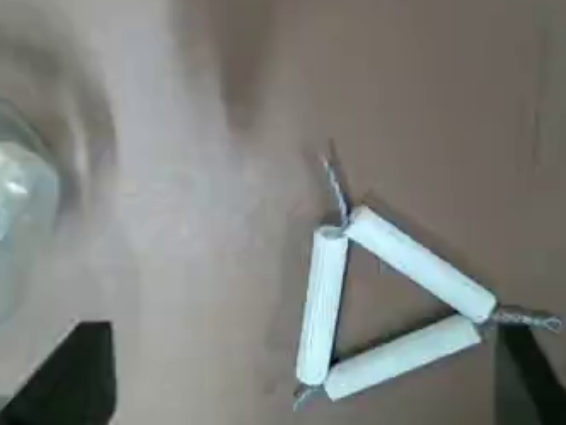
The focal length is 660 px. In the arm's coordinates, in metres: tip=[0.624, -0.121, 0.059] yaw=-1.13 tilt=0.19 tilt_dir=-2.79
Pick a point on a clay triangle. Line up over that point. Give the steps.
Clay triangle: at (404, 357)
Spot straight below the gripper: (325, 214)
Error right in the image ≈ 0.028 m
Error up in the image ≈ -0.052 m
Image right, in the arm's axes = (cos(yaw), sin(yaw)) = (cos(-1.13), sin(-1.13)) = (0.427, -0.904)
Image up, in the arm's axes = (-sin(yaw), cos(yaw)) = (0.904, 0.427)
Move = error right · image right + error up · image up = 0.028 · (0.427, -0.904) + (-0.052) · (0.904, 0.427) = (-0.035, -0.048) m
Goal = tip + move = (0.624, -0.121) + (-0.035, -0.048) = (0.589, -0.169) m
Length of the move = √((-0.035)² + (-0.048)²) = 0.059 m
Lined up already (within 0.02 m)? 0.059 ≥ 0.02, so no
